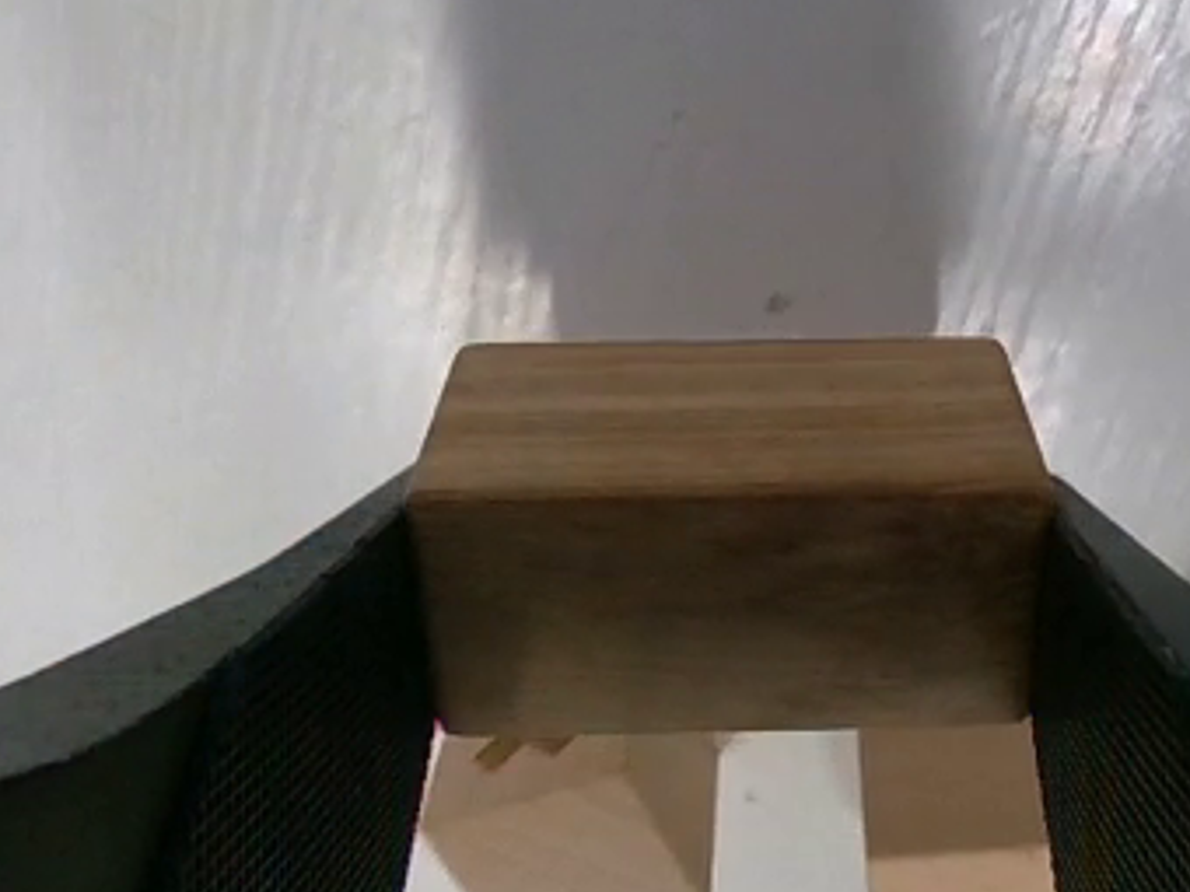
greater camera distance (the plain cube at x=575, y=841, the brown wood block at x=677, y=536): The plain cube.
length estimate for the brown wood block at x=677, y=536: 2.3 inches.
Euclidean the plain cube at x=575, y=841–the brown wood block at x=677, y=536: 3.0 inches.
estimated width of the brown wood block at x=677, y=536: 1.5 inches.
